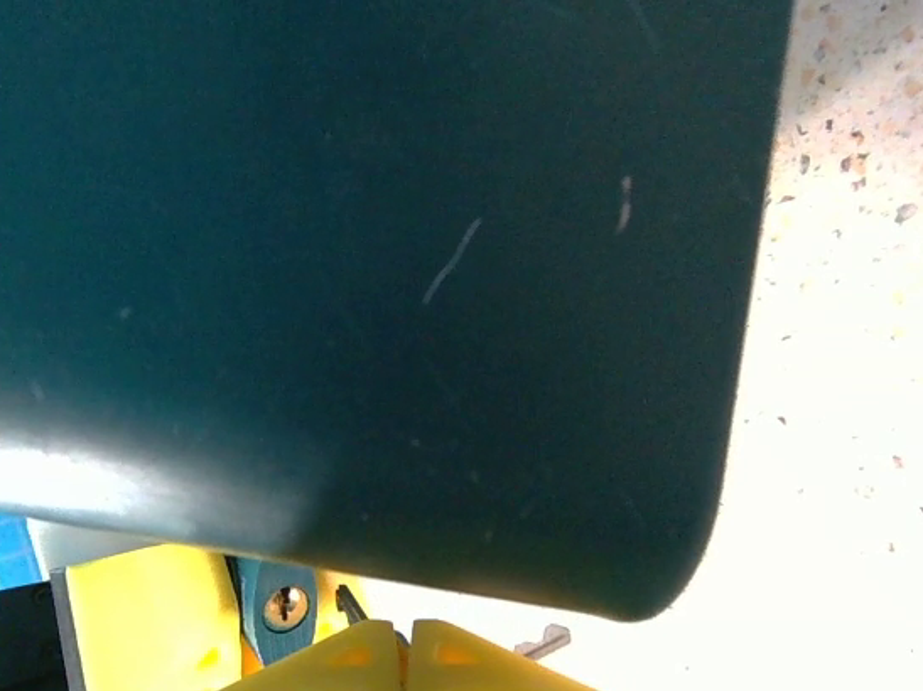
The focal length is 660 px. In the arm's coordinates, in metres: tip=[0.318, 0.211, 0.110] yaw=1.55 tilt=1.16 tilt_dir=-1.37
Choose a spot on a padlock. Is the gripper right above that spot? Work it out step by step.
Padlock: at (286, 610)
Going straight down, the gripper lands at: (888, 455)
Error right in the image ≈ -0.023 m
Error up in the image ≈ -0.011 m
Image right, in the arm's axes = (cos(yaw), sin(yaw)) = (cos(1.55), sin(1.55)) = (0.021, 1.000)
Image up, in the arm's axes = (-sin(yaw), cos(yaw)) = (-1.000, 0.021)
Move = error right × image right + error up × image up = -0.023 × (0.021, 1.000) + (-0.011) × (-1.000, 0.021) = (0.011, -0.023) m
Target = tip + move = (0.318, 0.211) + (0.011, -0.023) = (0.329, 0.188) m
Distance to move = √(0.011² + (-0.023)²) = 0.025 m
Lined up (within 0.02 m)? 0.025 ≥ 0.02, so no
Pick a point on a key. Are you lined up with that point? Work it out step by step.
Key: at (345, 602)
Going straight down, the gripper lands at: (888, 455)
Error right in the image ≈ -0.032 m
Error up in the image ≈ -0.029 m
Image right, in the arm's axes = (cos(yaw), sin(yaw)) = (cos(1.55), sin(1.55)) = (0.021, 1.000)
Image up, in the arm's axes = (-sin(yaw), cos(yaw)) = (-1.000, 0.021)
Move = error right × image right + error up × image up = -0.032 × (0.021, 1.000) + (-0.029) × (-1.000, 0.021) = (0.028, -0.033) m
Target = tip + move = (0.318, 0.211) + (0.028, -0.033) = (0.346, 0.178) m
Distance to move = √(0.028² + (-0.033)²) = 0.043 m
Lined up (within 0.02 m)? 0.043 ≥ 0.02, so no
